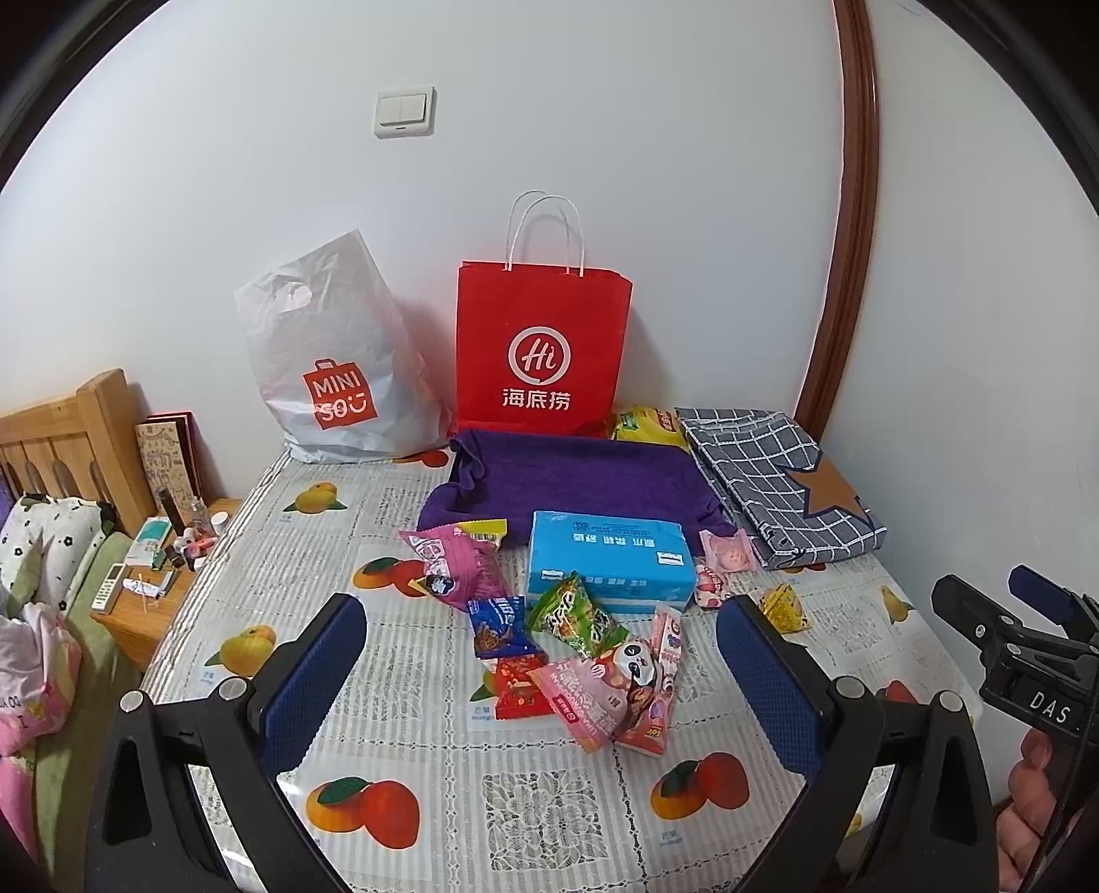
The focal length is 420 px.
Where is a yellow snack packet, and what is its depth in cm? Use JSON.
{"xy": [780, 606], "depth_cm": 34.3}
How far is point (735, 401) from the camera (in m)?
0.74
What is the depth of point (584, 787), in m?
0.24
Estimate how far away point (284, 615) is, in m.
0.33
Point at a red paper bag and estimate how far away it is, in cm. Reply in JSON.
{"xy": [540, 333], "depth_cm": 53.5}
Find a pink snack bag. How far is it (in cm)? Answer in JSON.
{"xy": [459, 565], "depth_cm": 35.0}
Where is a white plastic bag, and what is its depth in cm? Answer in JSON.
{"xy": [341, 376], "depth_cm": 49.0}
